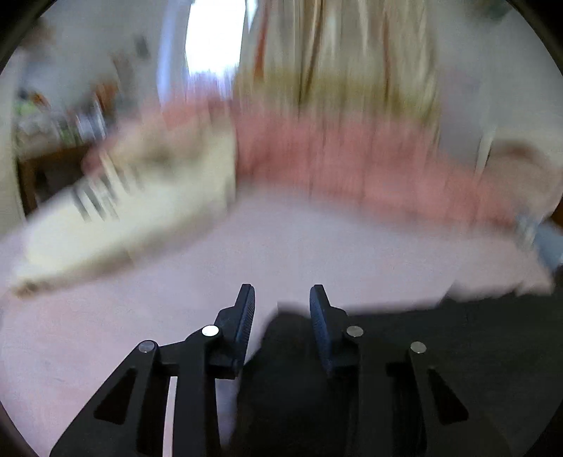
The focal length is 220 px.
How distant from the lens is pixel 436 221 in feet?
1.248

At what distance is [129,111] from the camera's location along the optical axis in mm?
991

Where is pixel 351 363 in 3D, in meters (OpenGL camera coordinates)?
(0.026, -0.047, -0.065)

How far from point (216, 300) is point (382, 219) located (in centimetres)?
35.4

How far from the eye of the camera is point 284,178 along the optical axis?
0.514 metres

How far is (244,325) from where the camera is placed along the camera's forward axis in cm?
9.0

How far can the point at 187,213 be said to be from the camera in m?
0.309

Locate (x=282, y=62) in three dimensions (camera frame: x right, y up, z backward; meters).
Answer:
(0.013, 0.823, -0.793)

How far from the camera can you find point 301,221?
0.371 m

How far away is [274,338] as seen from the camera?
0.163 meters

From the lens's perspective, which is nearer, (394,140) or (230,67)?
(394,140)

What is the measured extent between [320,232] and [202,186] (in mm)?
226

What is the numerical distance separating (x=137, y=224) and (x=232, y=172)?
0.243 m

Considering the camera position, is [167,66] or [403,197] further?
[167,66]

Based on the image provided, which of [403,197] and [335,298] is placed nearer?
[335,298]

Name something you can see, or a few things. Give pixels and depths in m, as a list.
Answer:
- cream sweatshirt (116,218): 0.240 m

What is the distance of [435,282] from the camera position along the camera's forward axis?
0.774 ft

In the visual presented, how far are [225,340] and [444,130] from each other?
1479mm
